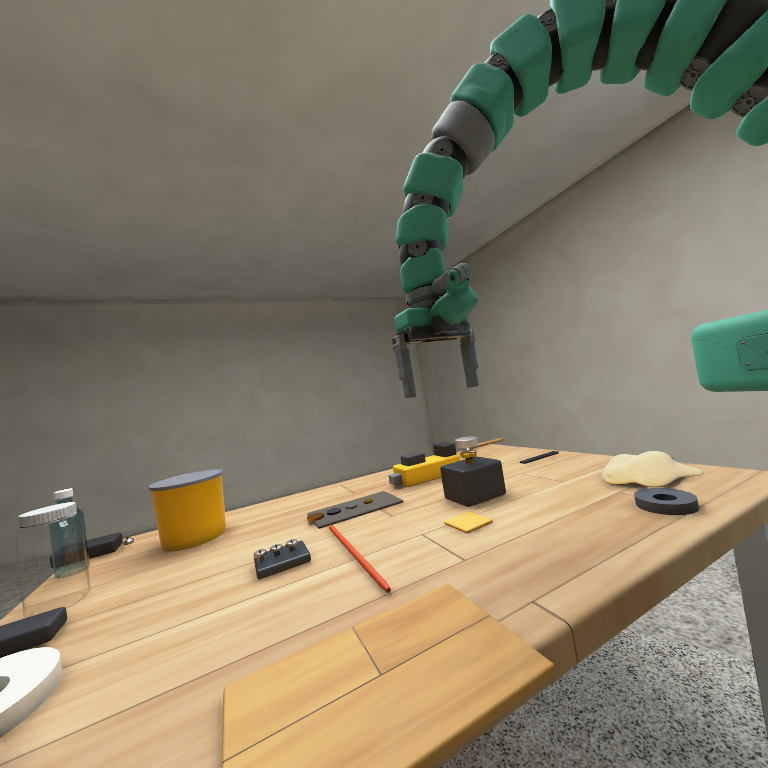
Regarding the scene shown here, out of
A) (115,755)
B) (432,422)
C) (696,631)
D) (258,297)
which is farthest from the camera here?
(432,422)

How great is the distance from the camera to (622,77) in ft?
1.530

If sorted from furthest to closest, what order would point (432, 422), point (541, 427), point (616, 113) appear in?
point (432, 422), point (541, 427), point (616, 113)

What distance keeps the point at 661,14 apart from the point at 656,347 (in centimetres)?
259.1

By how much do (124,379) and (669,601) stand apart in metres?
4.833

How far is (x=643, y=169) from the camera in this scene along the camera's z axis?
2.342 meters

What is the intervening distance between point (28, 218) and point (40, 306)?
177.8 cm

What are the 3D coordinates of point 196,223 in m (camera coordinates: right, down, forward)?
(-1.442, -1.234, 2.548)

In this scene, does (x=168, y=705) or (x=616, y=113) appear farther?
(x=616, y=113)

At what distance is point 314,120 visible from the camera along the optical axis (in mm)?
1788

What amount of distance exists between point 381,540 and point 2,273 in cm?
411.2

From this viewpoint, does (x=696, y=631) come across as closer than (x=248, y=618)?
No

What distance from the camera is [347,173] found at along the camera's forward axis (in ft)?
7.363

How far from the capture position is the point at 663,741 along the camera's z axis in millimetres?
930

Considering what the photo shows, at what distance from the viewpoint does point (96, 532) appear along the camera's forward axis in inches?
137.22

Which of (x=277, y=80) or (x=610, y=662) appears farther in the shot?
(x=277, y=80)

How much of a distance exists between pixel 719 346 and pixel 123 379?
184.41 inches

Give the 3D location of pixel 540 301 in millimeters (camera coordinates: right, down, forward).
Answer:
(1517, -800, 3211)

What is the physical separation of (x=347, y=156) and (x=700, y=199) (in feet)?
7.369

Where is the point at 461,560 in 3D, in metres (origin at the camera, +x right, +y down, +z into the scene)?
(0.132, 0.301, 0.565)

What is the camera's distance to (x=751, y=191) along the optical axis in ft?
6.220

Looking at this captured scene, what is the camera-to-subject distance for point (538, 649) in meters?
0.365

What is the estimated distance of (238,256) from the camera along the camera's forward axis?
3.172 meters
